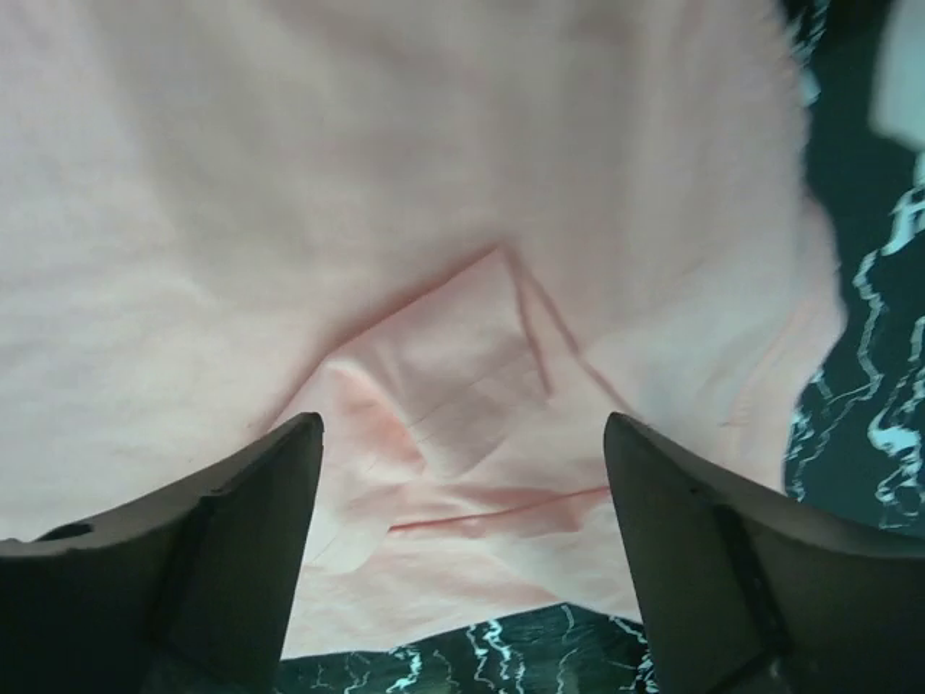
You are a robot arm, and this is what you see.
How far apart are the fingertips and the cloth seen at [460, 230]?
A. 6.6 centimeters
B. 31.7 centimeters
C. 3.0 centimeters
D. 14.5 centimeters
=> A
